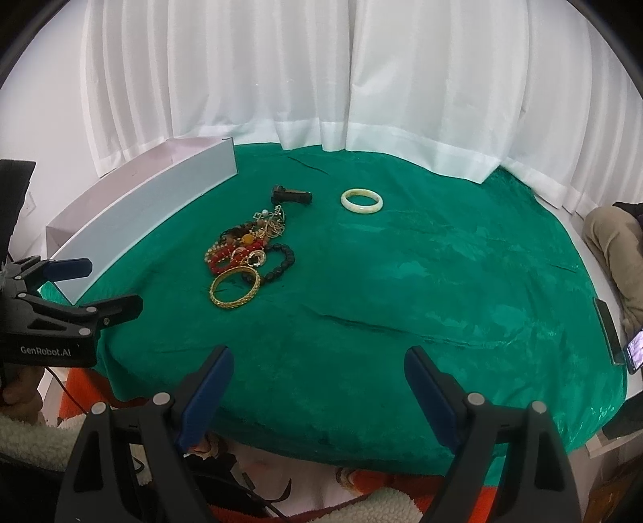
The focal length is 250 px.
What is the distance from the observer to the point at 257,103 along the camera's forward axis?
0.637m

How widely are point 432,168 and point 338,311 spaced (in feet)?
1.701

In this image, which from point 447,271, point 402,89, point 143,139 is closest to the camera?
point 447,271

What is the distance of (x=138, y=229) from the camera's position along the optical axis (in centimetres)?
38.7

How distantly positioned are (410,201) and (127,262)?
559mm

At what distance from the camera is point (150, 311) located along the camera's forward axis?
290 millimetres

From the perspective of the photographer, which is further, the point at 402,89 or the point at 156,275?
the point at 402,89

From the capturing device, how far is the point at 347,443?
0.668ft

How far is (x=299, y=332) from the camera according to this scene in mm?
277

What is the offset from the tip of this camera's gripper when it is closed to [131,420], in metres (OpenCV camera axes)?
(-0.066, 0.014, -0.073)

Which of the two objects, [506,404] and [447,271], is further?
[447,271]

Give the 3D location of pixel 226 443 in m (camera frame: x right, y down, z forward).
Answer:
(-0.316, 0.577, 0.661)

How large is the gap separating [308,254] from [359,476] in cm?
60.7

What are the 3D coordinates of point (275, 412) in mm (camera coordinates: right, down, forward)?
(-43, 138, 220)

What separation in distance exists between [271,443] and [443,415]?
24.0 centimetres

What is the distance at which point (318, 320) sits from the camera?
0.287m

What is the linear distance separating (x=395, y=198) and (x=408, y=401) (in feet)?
1.219

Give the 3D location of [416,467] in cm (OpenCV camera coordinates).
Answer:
(10.7, 20.7, 19.1)

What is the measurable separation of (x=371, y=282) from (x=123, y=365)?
1.186ft

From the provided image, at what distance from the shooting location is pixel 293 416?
21.7 cm

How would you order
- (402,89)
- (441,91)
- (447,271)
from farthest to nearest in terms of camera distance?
(402,89) > (441,91) > (447,271)

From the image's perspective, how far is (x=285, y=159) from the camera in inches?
24.03

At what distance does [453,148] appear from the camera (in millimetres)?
517

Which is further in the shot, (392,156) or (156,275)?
(392,156)

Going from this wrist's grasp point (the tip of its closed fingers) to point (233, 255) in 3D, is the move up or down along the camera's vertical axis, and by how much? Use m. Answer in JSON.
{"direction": "up", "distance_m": 0.068}

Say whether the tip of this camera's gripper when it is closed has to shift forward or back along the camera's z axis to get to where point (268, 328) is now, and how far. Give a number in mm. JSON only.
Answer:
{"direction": "forward", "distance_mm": 152}

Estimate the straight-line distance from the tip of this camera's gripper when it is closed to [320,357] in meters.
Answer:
0.137
